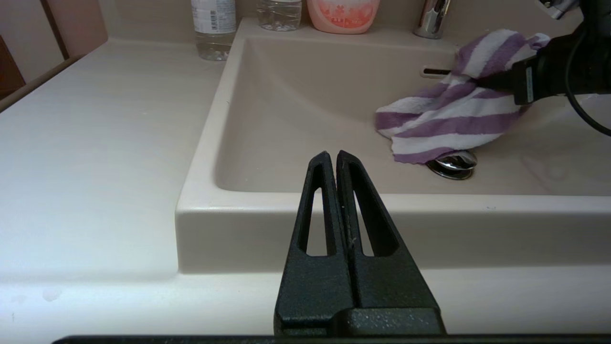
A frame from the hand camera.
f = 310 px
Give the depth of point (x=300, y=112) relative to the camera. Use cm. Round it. 44 cm
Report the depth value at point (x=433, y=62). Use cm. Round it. 45 cm
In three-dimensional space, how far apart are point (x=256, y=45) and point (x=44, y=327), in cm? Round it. 37 cm
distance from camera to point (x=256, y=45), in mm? 418 mm
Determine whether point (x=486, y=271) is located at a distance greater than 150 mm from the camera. Yes
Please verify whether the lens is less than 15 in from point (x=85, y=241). Yes
